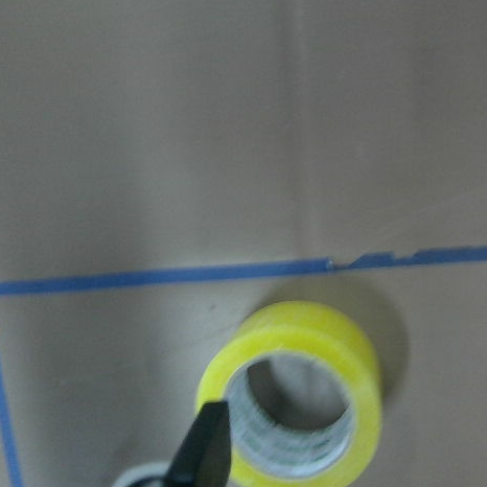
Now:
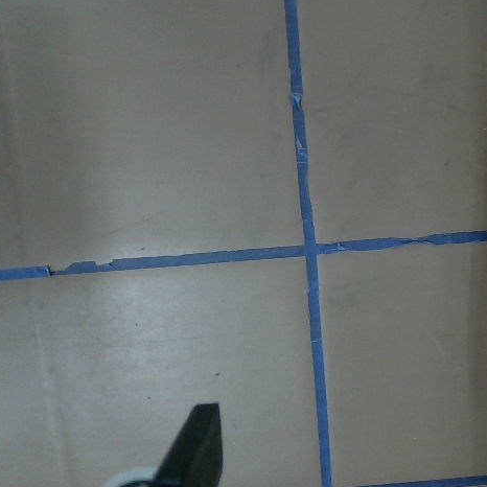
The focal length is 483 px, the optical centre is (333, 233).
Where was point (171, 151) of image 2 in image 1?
out of view
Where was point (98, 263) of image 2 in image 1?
[397, 255]
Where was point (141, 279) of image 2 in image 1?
[455, 277]
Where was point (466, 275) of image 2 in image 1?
out of view
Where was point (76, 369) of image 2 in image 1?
hidden
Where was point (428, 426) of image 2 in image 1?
out of view
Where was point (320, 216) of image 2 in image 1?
out of view
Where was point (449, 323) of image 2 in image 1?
out of view
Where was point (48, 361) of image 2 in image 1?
[321, 383]
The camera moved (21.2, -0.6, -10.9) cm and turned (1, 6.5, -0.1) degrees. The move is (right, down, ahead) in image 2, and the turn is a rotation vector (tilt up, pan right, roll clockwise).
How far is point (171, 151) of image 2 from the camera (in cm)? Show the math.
Match in image 1: out of view, so can't triangulate
Depth ~ 40.9 cm
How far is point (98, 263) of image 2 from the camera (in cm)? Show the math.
Match in image 1: (397, 255)
Lens distortion: small
With the camera's turn undone = (397, 255) rotated by (-1, -6.5, 0.1) degrees = (342, 263)
Parallax in x = 342 - 98 = 244 px
Pixels from centre = 342 - 333 = 9 px
Depth = (focal length * move right - pixels from centre * move ahead) / parallax = (483 * 21.2 - 9 * (-10.9)) / 244 = (10239.6 - (-98.1)) / 244 = 10337.7 / 244 = 42.4 cm
